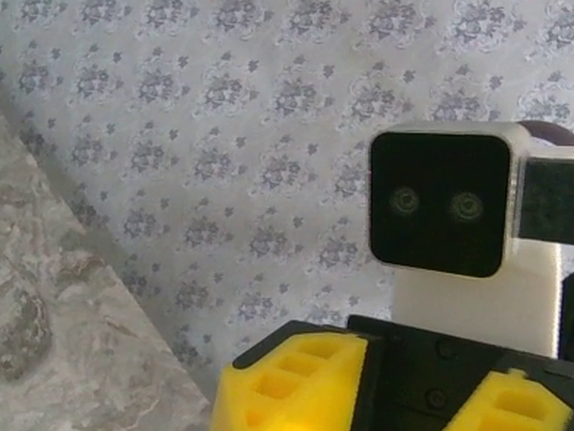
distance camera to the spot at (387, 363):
0.173 m
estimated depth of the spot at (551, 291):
0.160 m
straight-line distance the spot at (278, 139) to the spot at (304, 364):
0.547 m
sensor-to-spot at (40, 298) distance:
0.568 m
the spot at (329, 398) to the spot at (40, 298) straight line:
0.504 m
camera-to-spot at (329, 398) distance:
0.140 m
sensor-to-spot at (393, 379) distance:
0.171 m
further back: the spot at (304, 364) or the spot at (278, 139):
the spot at (278, 139)
